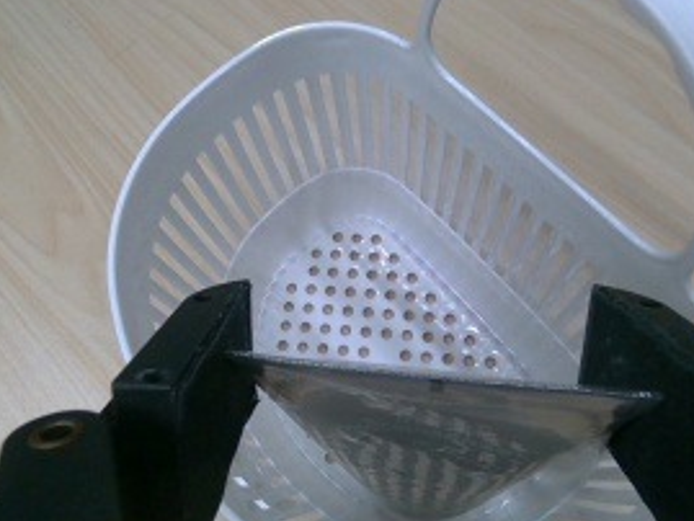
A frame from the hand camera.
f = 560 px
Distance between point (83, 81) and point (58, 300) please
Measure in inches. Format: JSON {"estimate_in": 4.8}
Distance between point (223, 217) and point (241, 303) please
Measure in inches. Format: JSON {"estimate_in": 4.2}
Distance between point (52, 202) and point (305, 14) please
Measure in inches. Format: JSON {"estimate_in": 6.4}
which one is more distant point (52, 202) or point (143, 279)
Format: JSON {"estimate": "point (52, 202)"}
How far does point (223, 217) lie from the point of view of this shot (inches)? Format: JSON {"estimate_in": 7.9}
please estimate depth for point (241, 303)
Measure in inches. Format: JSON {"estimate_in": 4.0}
